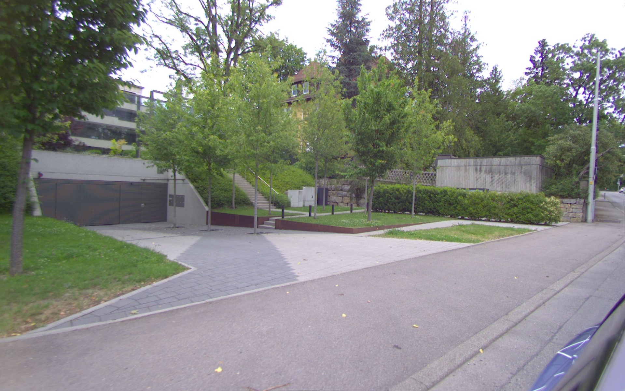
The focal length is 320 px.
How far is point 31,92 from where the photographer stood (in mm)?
4530

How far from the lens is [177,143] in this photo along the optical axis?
14905 millimetres

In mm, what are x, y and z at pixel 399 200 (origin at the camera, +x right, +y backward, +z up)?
(5476, -19360, -520)

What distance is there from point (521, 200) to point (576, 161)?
6.77m

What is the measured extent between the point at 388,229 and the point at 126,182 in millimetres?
15163

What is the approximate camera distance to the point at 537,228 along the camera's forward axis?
42.3ft

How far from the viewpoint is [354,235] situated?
9.56 m

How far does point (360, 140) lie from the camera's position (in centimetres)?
1229

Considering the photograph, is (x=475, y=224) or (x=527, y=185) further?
(x=527, y=185)

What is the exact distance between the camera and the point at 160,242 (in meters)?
9.23

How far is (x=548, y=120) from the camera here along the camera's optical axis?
38187mm

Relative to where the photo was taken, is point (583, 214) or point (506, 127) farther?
point (506, 127)

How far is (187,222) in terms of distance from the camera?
19.1m

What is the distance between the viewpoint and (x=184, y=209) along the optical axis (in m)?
19.3

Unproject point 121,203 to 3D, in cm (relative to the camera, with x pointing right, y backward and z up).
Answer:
(-1076, -1858, -65)

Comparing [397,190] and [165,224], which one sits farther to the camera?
[397,190]

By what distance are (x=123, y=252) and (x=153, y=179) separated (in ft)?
49.8

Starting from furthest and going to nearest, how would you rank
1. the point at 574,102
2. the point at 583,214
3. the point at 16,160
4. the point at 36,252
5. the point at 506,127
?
the point at 506,127, the point at 574,102, the point at 583,214, the point at 16,160, the point at 36,252

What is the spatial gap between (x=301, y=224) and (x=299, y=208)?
733 cm

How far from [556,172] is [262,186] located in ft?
58.9

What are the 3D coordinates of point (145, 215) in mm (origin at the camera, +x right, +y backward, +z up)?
(-9861, -19626, -1406)

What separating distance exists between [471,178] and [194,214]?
56.1 feet

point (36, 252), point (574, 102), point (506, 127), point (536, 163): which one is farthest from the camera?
point (506, 127)
